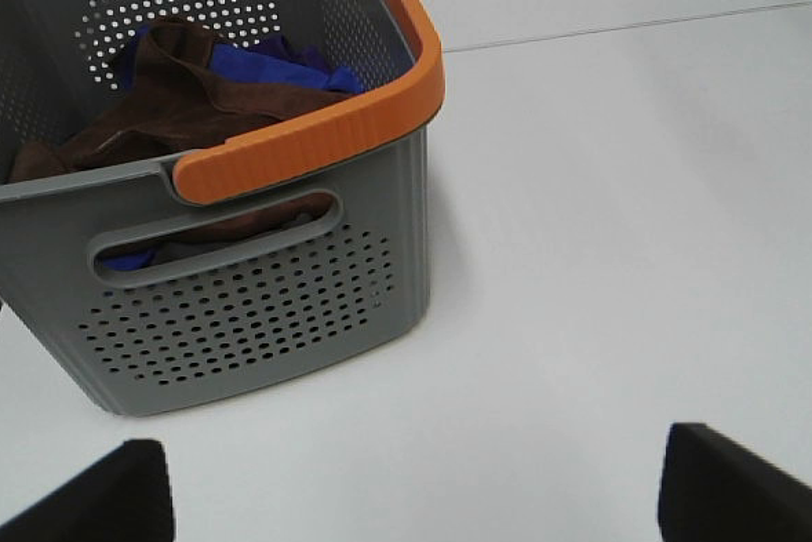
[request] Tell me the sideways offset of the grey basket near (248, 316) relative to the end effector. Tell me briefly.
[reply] Should be 8.6 cm to the left.
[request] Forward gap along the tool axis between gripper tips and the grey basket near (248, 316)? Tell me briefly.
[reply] 25.1 cm more.
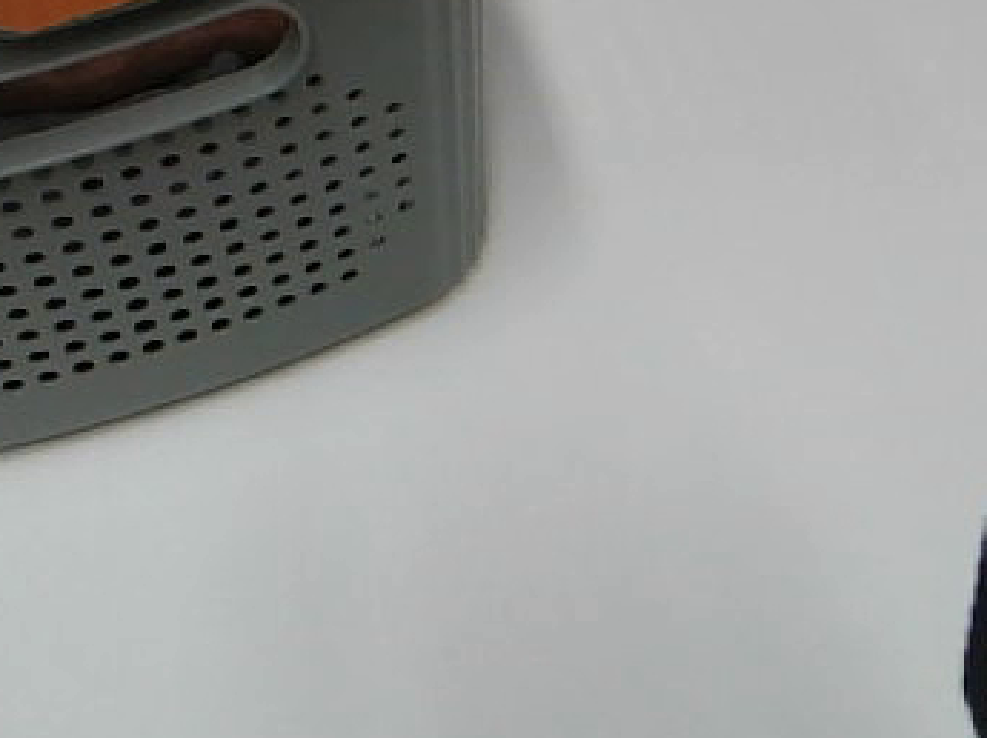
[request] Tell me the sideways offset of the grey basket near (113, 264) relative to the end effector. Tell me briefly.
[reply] Should be 7.6 cm to the left.
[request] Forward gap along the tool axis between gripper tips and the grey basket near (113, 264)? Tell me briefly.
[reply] 25.3 cm more.
